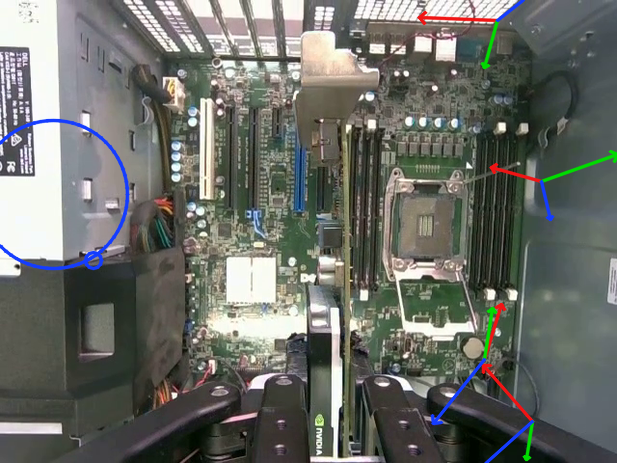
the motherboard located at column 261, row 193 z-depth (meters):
0.342
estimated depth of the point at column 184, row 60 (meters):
0.331
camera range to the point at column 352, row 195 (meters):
0.342
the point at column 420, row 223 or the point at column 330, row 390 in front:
point at column 330, row 390
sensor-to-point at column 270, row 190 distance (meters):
0.342
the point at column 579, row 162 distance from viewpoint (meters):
0.282
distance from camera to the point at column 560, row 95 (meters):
0.301
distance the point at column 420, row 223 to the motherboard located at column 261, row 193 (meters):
0.147
